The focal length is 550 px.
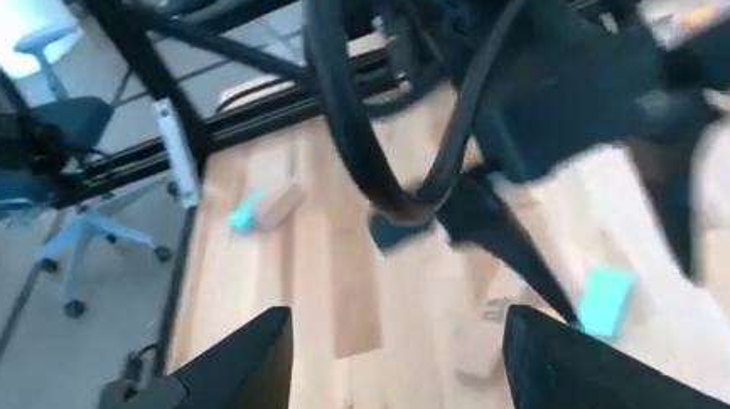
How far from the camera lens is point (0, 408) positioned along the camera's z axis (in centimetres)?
184.8

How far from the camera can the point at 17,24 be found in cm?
411.3

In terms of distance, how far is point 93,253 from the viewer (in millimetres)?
2342

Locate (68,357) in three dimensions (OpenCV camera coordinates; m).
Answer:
(-1.084, 0.559, 1.914)

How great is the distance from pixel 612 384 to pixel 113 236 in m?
2.516

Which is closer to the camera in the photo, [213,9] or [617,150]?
[617,150]

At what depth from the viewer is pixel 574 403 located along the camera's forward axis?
7.7cm

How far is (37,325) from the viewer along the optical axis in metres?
2.121

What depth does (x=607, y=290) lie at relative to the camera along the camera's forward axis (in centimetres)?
43.3

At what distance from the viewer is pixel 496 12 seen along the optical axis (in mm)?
232

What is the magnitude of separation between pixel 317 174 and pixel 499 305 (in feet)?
1.059

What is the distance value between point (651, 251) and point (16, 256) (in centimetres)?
288.5

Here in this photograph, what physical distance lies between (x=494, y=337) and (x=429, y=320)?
6.8 cm

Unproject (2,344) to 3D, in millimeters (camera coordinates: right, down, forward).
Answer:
(-1470, 565, 2115)

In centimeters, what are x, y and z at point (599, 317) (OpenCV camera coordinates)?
(18.0, 8.7, 41.9)

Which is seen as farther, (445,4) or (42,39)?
(42,39)

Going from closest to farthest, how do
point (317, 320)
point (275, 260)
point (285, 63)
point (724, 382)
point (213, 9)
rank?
point (724, 382)
point (317, 320)
point (275, 260)
point (285, 63)
point (213, 9)

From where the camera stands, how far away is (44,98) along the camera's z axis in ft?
7.460

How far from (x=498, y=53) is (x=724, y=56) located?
87mm

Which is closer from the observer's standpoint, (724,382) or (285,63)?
(724,382)

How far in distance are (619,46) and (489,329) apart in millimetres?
296

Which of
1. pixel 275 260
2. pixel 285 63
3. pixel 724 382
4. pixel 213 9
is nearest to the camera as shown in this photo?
pixel 724 382

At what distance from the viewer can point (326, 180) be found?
2.249 ft
